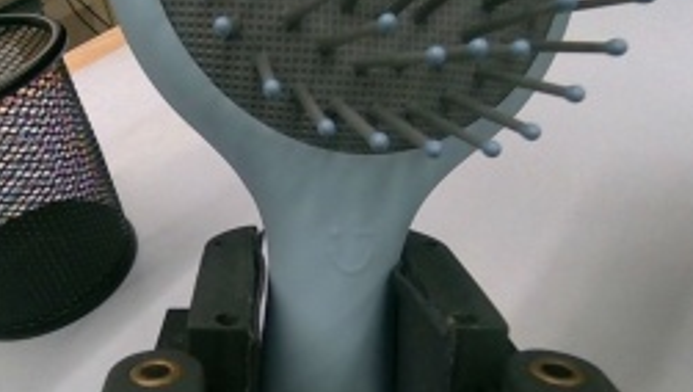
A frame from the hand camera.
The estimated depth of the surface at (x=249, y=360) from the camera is 7 cm.
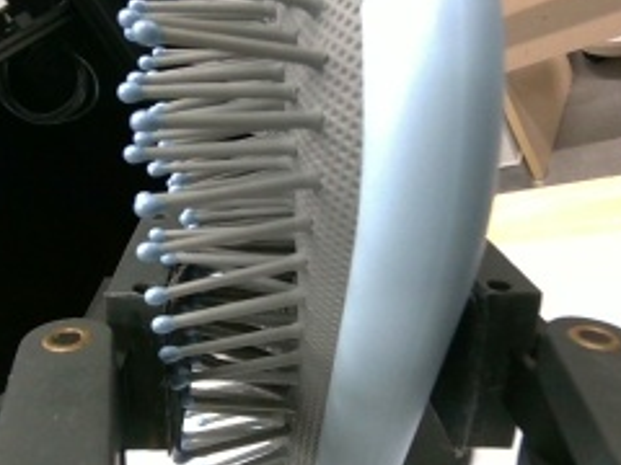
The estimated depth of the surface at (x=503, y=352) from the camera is 9 cm.
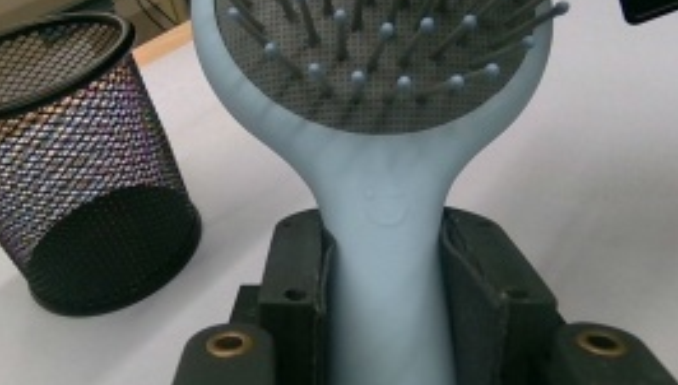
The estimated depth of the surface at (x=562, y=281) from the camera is 21 cm.
